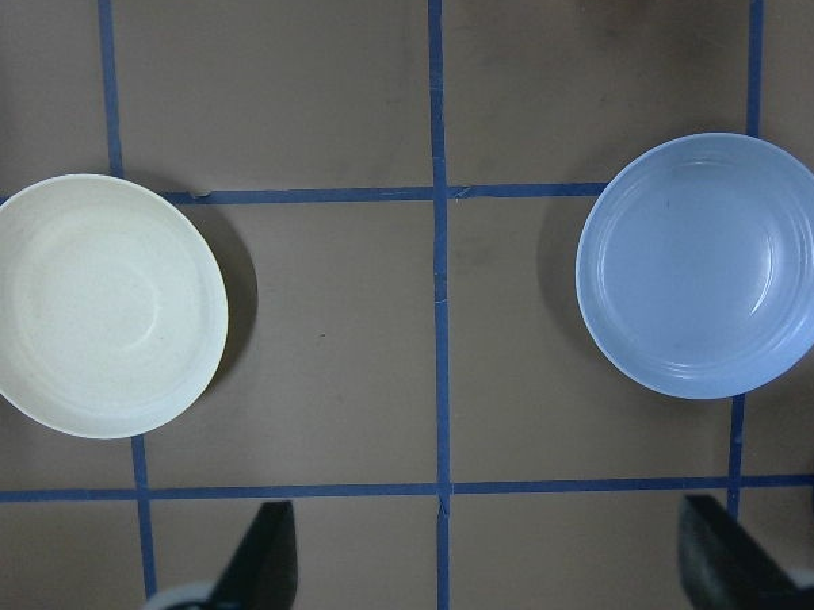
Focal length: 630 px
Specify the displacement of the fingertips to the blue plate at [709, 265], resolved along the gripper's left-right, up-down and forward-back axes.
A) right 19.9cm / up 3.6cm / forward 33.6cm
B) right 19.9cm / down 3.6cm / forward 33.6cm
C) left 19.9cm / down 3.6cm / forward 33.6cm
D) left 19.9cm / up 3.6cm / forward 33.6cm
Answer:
A
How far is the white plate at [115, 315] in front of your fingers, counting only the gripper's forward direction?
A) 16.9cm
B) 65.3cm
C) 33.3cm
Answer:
C
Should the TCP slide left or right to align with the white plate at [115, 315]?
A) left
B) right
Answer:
A
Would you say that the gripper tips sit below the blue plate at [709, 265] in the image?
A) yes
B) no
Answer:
A
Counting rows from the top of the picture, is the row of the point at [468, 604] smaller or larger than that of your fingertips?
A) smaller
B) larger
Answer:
B
